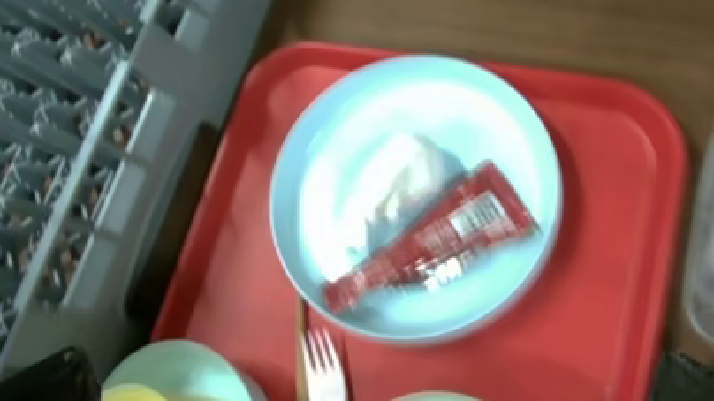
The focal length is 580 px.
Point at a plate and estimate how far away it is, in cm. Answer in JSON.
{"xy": [426, 96], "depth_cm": 38.1}
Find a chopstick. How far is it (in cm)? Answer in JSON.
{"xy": [301, 311], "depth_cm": 37.0}
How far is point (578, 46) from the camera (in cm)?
38.0
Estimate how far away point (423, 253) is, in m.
0.343
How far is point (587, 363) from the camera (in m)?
0.317
